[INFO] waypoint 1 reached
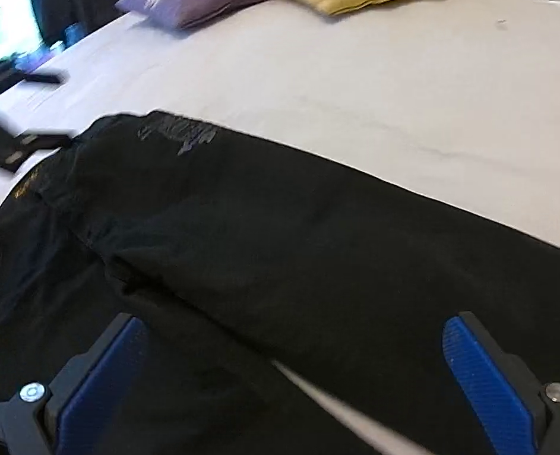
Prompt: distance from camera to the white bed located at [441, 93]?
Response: 423 mm.

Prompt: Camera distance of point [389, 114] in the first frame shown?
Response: 404 mm.

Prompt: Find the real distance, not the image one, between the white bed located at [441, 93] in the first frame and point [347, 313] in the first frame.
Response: 342 mm.

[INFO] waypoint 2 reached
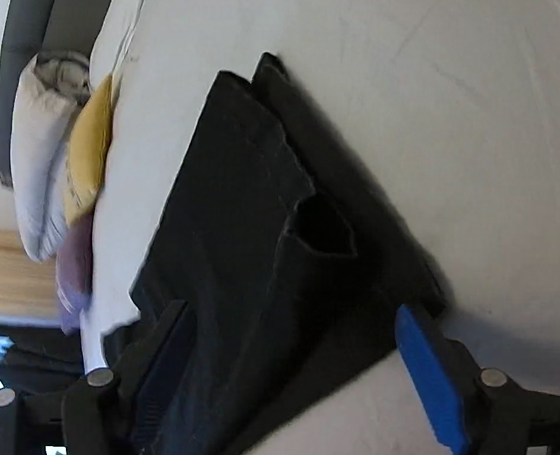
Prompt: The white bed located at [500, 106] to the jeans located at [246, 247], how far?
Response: 156 mm.

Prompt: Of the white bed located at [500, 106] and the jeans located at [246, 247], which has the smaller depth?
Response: The white bed.

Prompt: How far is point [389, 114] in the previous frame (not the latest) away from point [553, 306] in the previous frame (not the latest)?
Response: 287 mm.

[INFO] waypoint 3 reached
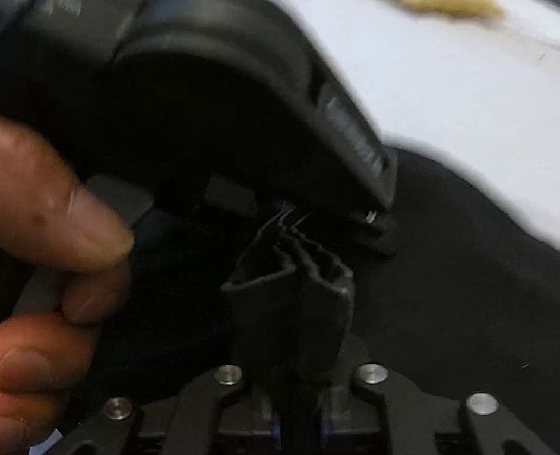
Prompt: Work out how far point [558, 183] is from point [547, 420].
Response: 304 mm.

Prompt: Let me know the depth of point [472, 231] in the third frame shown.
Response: 202 mm.

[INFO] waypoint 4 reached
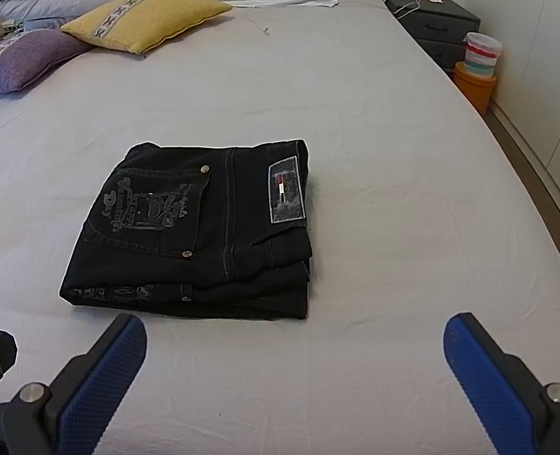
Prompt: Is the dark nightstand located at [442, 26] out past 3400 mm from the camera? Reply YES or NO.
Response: NO.

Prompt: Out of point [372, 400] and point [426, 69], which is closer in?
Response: Point [372, 400].

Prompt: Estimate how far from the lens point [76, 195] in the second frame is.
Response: 1021 mm.

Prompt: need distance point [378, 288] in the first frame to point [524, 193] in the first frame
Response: 191 mm.

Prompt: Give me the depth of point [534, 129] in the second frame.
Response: 91 mm.

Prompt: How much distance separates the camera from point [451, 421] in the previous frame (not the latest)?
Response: 66 mm.

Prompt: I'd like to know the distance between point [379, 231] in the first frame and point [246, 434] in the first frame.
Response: 176 mm.

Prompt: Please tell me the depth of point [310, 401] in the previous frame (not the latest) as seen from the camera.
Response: 83 mm.

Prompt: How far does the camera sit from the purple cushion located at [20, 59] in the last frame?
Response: 739 mm.

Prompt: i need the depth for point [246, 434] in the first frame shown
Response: 196 mm.

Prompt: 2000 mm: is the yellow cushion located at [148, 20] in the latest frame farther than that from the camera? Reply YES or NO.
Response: NO.

